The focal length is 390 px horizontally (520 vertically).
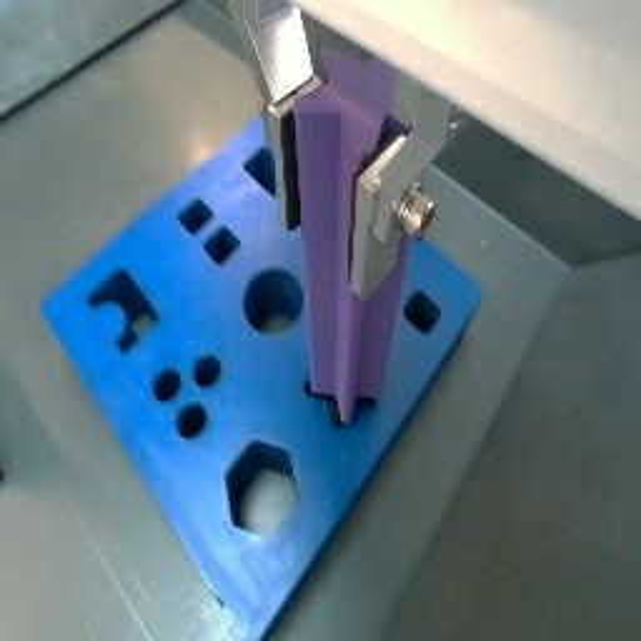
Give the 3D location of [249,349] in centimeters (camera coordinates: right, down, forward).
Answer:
(-4.3, 1.5, 26.2)

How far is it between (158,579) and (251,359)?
0.402 ft

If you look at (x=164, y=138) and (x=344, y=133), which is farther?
(x=164, y=138)

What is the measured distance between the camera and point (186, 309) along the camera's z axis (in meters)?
0.274

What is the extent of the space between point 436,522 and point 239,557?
136mm

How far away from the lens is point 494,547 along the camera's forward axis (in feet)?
0.743

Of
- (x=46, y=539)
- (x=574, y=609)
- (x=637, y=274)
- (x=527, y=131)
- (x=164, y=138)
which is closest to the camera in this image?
(x=527, y=131)

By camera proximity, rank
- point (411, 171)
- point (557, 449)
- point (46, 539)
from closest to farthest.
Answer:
point (411, 171)
point (557, 449)
point (46, 539)

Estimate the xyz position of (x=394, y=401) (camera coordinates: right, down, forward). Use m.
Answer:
(0.051, 0.039, 0.248)

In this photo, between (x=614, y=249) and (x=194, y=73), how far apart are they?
0.453 meters

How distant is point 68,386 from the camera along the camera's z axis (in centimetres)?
30.5

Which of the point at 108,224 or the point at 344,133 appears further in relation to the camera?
the point at 108,224

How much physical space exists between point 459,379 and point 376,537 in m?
0.114

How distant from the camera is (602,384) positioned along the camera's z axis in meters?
0.247

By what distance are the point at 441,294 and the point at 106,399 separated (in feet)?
0.761

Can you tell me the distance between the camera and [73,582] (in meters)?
0.251

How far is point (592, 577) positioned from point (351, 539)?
0.132 metres

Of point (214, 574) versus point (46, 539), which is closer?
point (214, 574)

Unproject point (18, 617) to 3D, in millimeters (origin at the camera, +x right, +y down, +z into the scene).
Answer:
(-185, 140, 244)

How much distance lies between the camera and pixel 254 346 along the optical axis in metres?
0.262

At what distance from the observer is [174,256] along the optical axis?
0.957 feet

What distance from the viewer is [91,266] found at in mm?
288

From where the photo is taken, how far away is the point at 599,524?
0.199 metres
